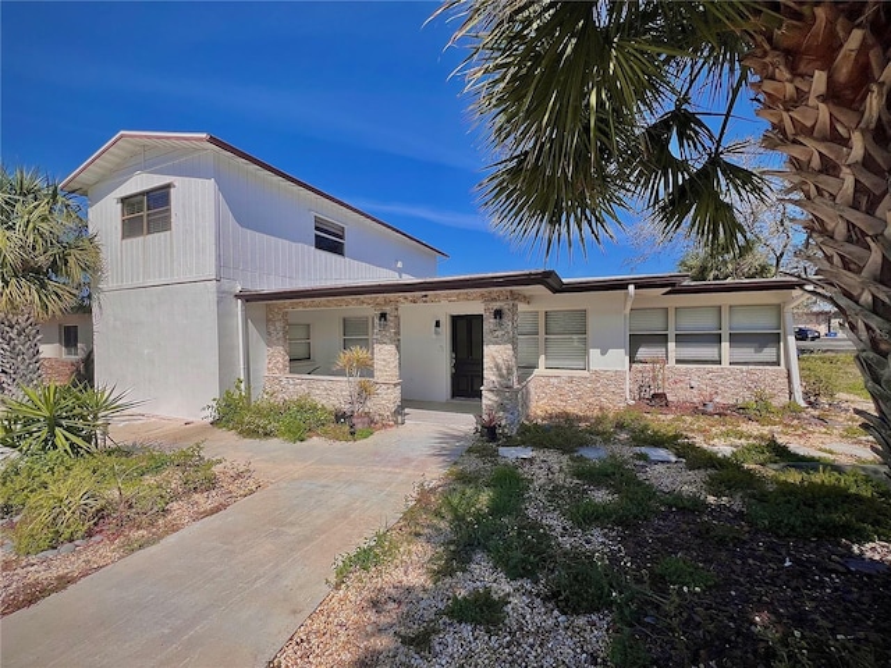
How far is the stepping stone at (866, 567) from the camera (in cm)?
321.3
